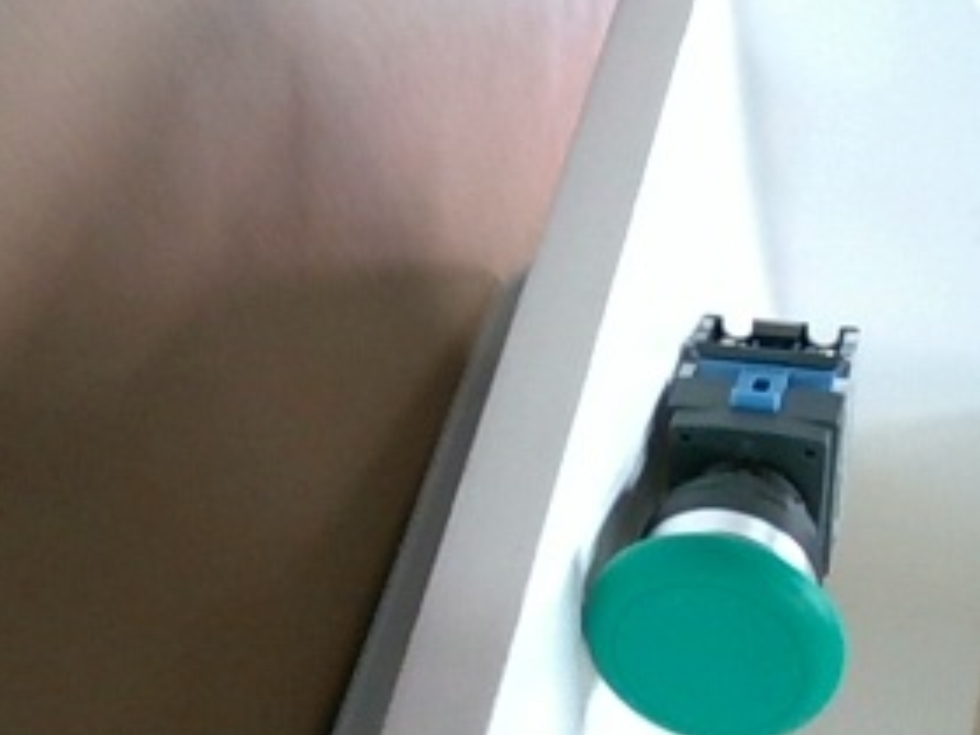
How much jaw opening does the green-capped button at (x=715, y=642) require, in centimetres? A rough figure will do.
4cm

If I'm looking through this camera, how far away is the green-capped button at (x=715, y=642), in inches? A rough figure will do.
8in

